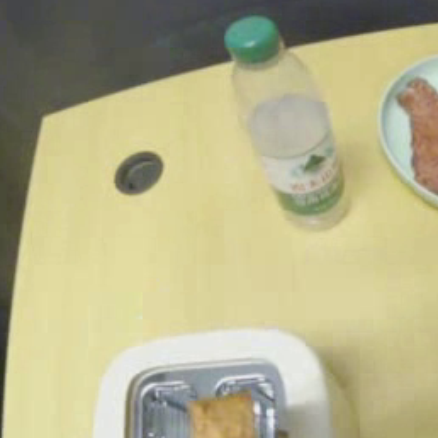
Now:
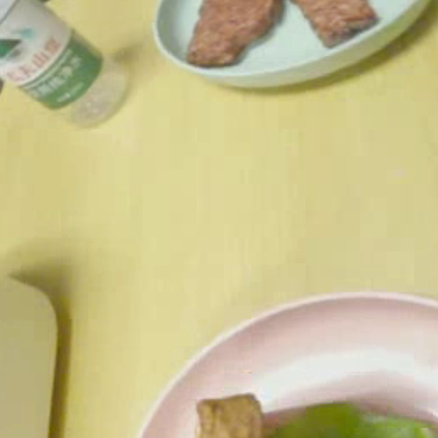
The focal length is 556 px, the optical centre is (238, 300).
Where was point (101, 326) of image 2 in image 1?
[387, 402]
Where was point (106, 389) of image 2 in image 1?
out of view
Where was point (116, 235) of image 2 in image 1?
[382, 329]
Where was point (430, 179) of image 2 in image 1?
out of view
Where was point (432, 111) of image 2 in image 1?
out of view
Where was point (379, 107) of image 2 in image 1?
out of view
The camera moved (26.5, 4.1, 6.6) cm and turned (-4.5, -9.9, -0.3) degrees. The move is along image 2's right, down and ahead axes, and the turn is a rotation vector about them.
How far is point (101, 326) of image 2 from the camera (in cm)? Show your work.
In image 1: (387, 402)
Lens distortion: too large to triangulate
Depth ≈ 32.5 cm
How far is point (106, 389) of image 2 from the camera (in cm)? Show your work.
In image 1: out of view, so can't triangulate
Depth ≈ 30.7 cm
